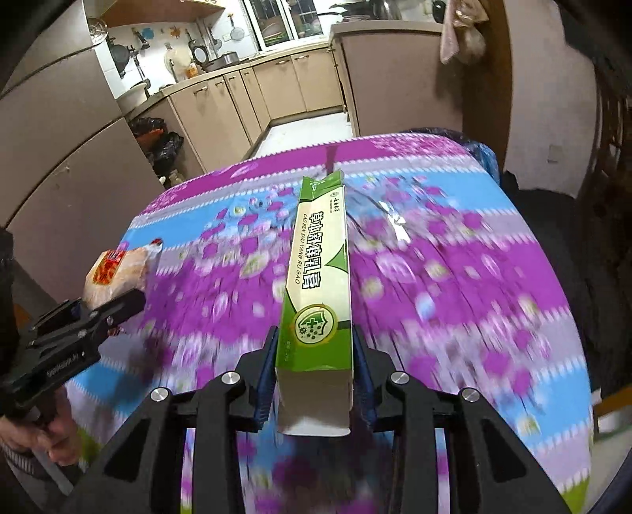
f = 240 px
> need width of the green box at (320, 285)
Roughly is fine. Answer in a sentence.
A grasp on the green box at (320, 285) requires a jaw opening of about 32 mm.
> Estimate the camera's range to the green box at (320, 285). Roughly is fine. Answer in a sentence.
The camera is separated from the green box at (320, 285) by 118 mm.
